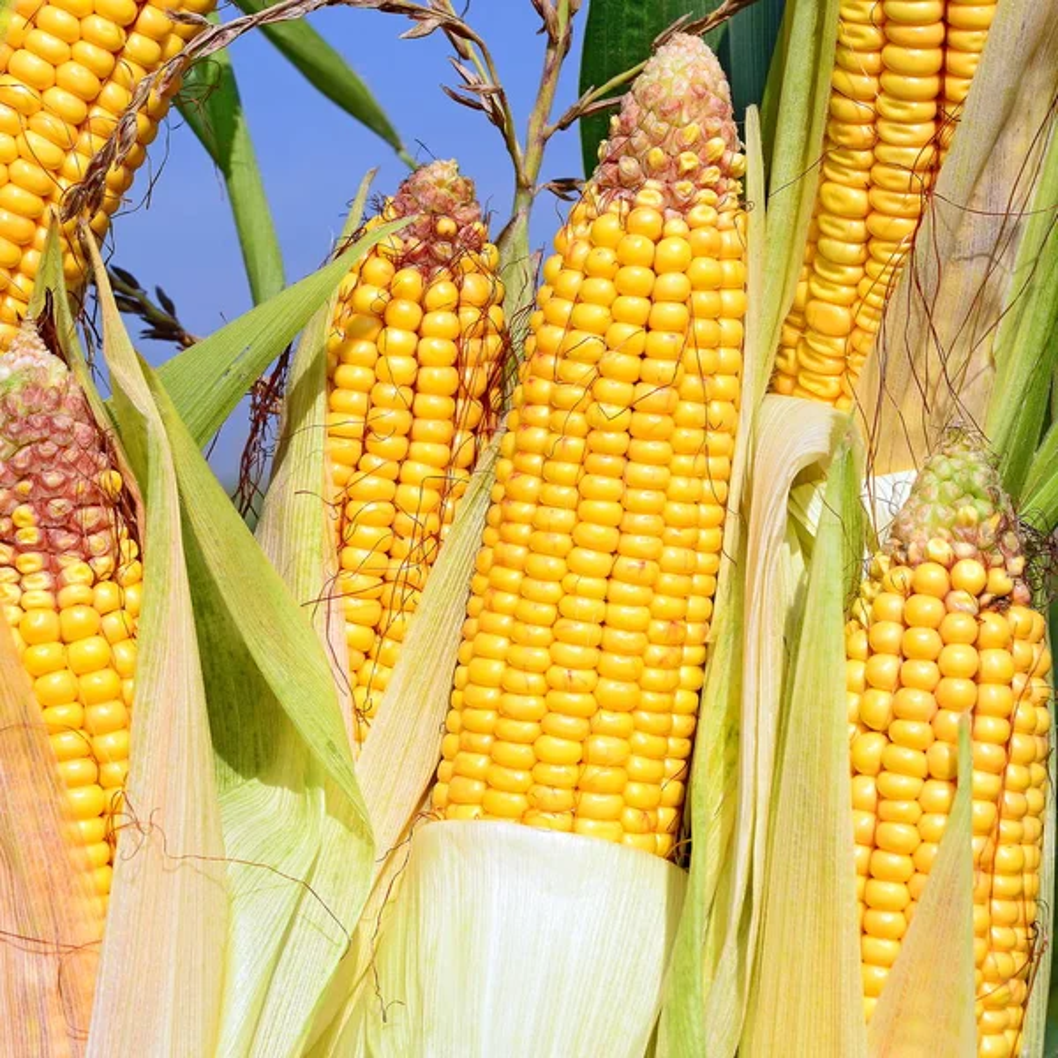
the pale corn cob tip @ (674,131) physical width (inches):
1.1
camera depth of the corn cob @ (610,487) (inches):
17.2
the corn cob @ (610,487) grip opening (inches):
1.9
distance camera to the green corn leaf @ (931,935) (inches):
15.9
